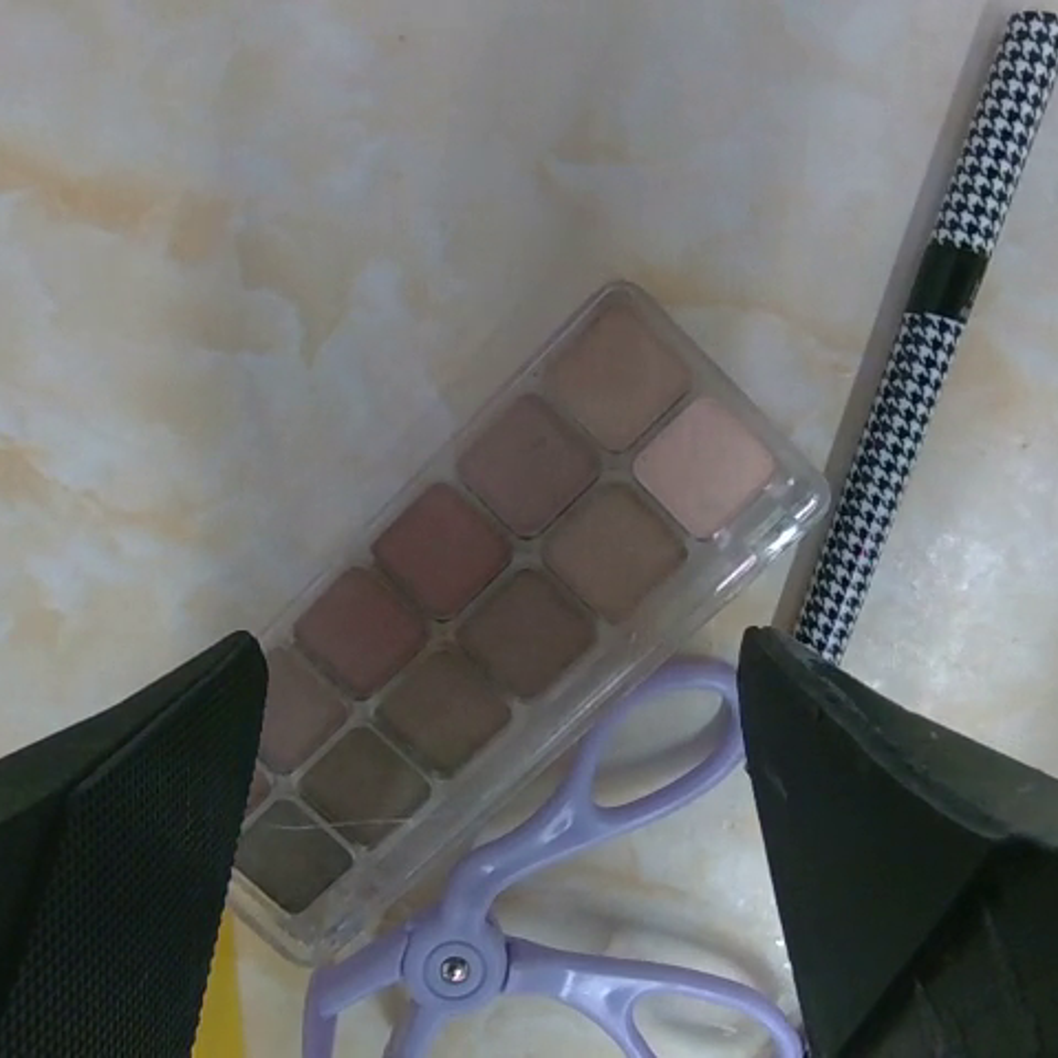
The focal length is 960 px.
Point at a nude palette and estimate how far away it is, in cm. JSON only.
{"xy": [618, 490], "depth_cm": 16.2}
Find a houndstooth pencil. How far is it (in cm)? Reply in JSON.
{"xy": [1032, 49], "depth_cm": 14.3}
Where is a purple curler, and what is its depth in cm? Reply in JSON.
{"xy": [448, 953], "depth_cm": 16.8}
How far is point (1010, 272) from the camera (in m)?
0.156
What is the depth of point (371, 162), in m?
0.157
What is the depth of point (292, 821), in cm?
17.7
